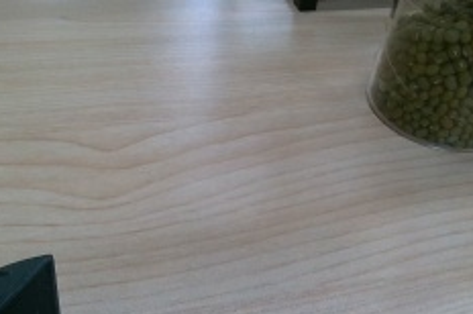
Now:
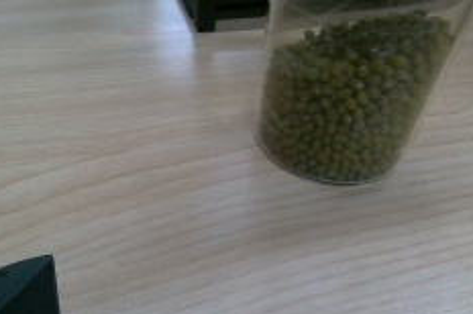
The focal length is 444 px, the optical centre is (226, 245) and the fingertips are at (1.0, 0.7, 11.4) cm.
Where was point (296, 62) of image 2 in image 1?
[430, 27]
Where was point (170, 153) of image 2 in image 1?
[290, 117]
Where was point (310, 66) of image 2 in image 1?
[449, 29]
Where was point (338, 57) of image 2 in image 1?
out of view
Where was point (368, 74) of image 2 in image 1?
out of view
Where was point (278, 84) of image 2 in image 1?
[410, 49]
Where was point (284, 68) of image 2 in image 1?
[420, 32]
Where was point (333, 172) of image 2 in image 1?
[454, 137]
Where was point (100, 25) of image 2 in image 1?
[205, 2]
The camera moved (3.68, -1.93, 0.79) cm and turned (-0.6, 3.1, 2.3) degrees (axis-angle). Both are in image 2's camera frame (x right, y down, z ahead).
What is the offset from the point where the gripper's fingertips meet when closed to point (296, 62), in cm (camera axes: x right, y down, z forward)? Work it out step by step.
In image 1: (430, 27)
Lens distortion: small
Corrected for the turn = (430, 27) rotated by (0.6, -3.1, -2.3) degrees = (394, 19)
Parallax in x = 394 - 296 = 98 px
Pixels from centre = 394 - 226 = 168 px
Depth = (focal length * move right - pixels from centre * move ahead) / parallax = (444 * 3.68 - 168 * 0.79) / 98 = (1633.92 - 132.72) / 98 = 1501.2 / 98 = 15.3 cm
Right of the camera = (x - centre x) * depth / focal length = (296 - 226) * 15.3 / 444 = 2.4 cm
Down from the camera = (y - centre y) * depth / focal length = (62 - 245) * 15.3 / 444 = -6.3 cm
From the fingertips = (right, down, depth) - fingertips = (2.4, -6.3, 15.3) - (1.0, 0.7, 11.4) = (1.4, -7.0, 3.9) cm
Would the fingertips close on that exact spot? no
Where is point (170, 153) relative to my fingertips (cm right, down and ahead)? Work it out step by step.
In image 1: (290, 117)
Lens distortion: small
Corrected for the turn = (290, 117) rotated by (0.6, -3.1, -2.3) degrees = (261, 111)
Parallax in x = 261 - 170 = 91 px
Pixels from centre = 261 - 226 = 35 px
Depth = (focal length * move right - pixels from centre * move ahead) / parallax = (444 * 3.68 - 35 * 0.79) / 91 = (1633.92 - 27.65) / 91 = 1606.27 / 91 = 17.7 cm
Right of the camera = (x - centre x) * depth / focal length = (170 - 226) * 17.7 / 444 = -2.2 cm
Down from the camera = (y - centre y) * depth / focal length = (153 - 245) * 17.7 / 444 = -3.7 cm
From the fingertips = (right, down, depth) - fingertips = (-2.2, -3.7, 17.7) - (1.0, 0.7, 11.4) = (-3.2, -4.4, 6.3) cm
Would the fingertips close on that exact spot? no
